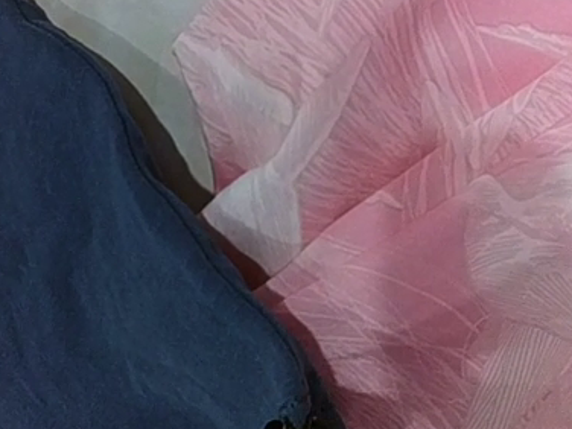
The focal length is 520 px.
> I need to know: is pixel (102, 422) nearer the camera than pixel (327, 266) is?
No.
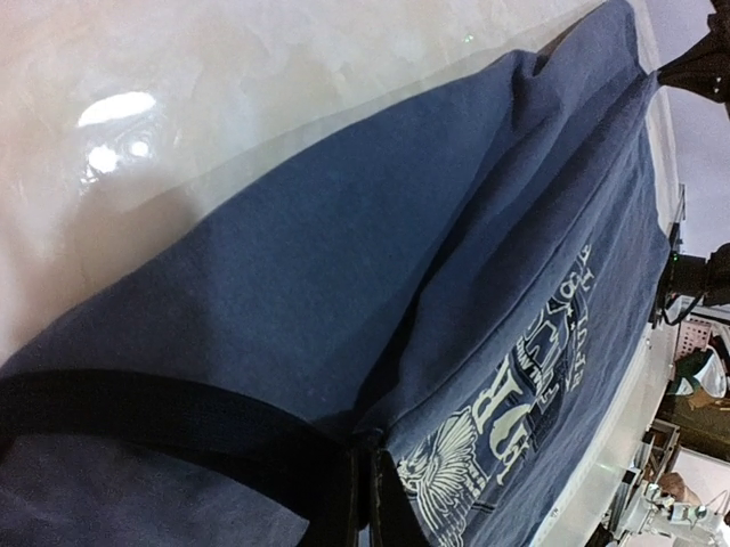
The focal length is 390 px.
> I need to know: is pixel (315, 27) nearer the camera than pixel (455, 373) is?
Yes.
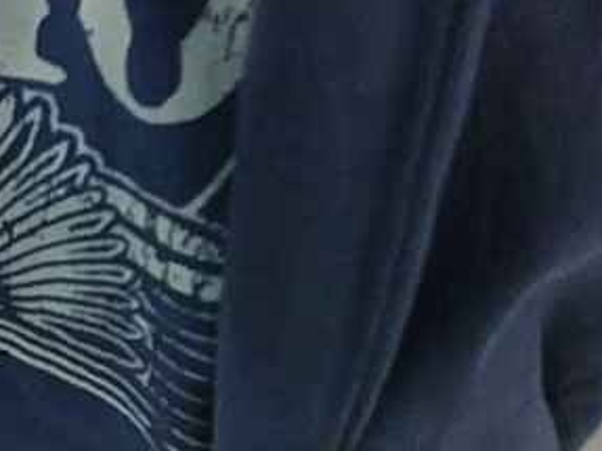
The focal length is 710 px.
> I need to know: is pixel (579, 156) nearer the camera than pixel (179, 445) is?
Yes.
